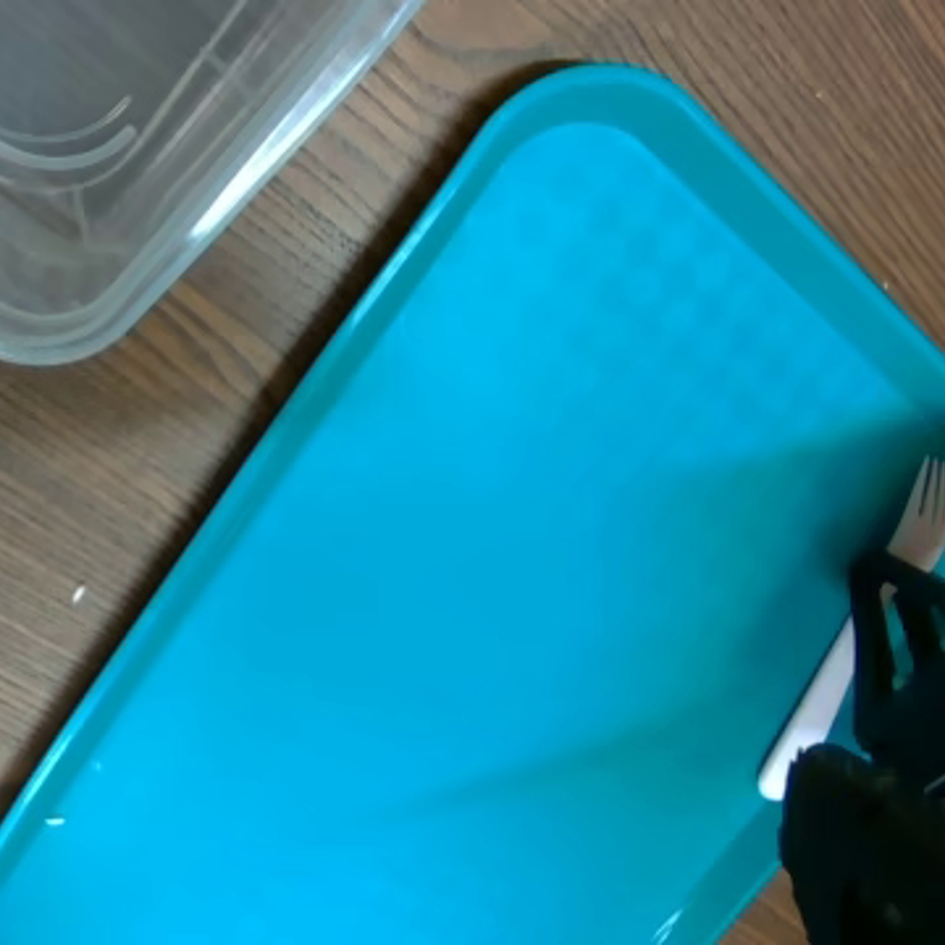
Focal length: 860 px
[request] how far the teal tray at column 421, row 731 from gripper fingers
a. 9.3 in
b. 31.3 in
c. 17.0 in
d. 5.0 in
[reply] a
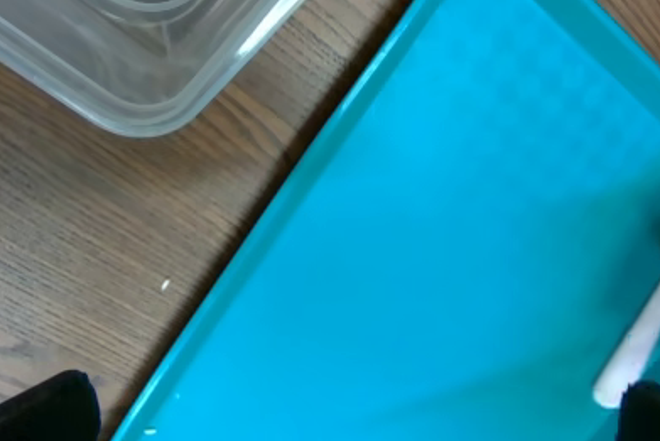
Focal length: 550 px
[request] how far the teal tray at column 370, row 382 from gripper fingers
a. 13.9 in
b. 9.3 in
[reply] b
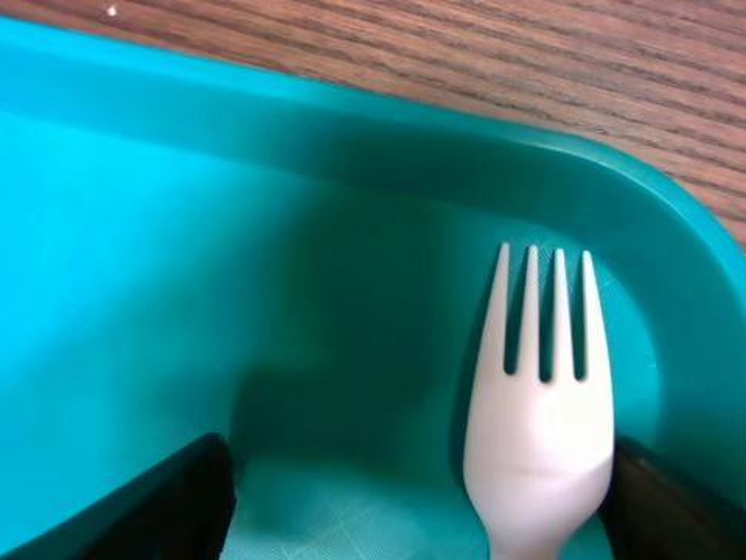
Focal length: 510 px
[request] how far the white fork at column 538, row 441 from gripper fingers
a. 0.9 in
b. 2.0 in
c. 0.4 in
[reply] a
